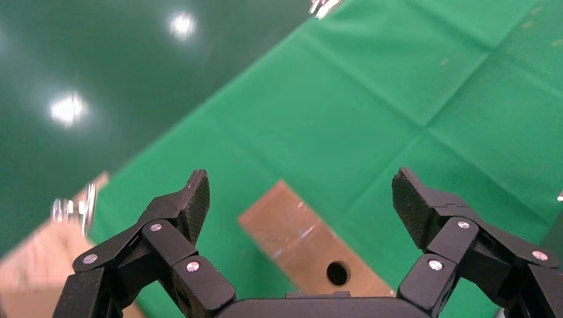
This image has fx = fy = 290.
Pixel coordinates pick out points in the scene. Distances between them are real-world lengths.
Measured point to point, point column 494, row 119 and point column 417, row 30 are 21.4 centimeters apart.
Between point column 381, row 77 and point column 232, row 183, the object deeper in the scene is point column 381, row 77.
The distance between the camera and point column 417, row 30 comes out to 54.3 centimeters.
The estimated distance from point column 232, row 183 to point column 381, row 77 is 31.9 centimeters.
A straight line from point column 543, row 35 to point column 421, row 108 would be 31.7 centimeters long.
